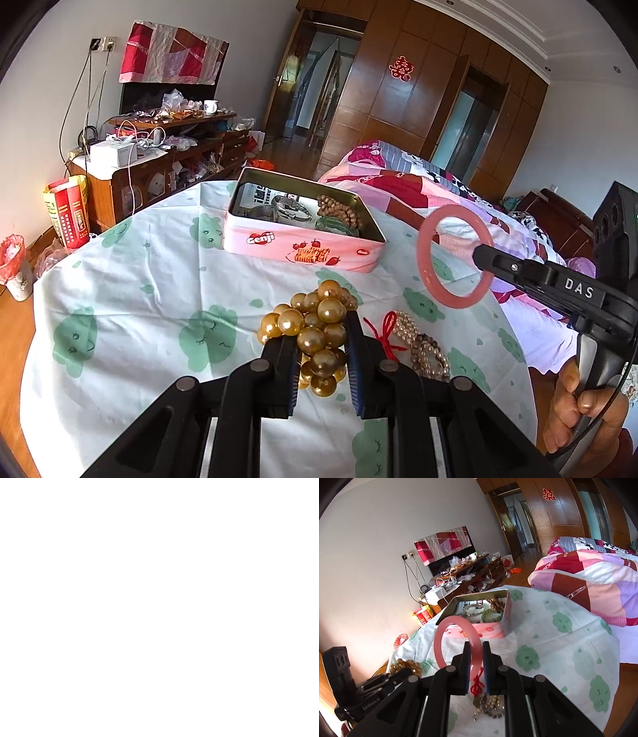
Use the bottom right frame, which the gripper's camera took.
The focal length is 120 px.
Measured from the camera, the open pink tin near x=490, y=625 is 10.4 inches away.
Between point x=528, y=526 and point x=388, y=549, the greater distance from the camera belongs to point x=528, y=526.
The estimated depth of point x=373, y=628 from the camera is 44.3 inches.
The depth of point x=400, y=632 is 55.0 inches.
Checking point x=540, y=626 against point x=561, y=540, the farther from the camera turns out to be point x=561, y=540.
The scene depth at point x=485, y=548 is 87.4 inches.
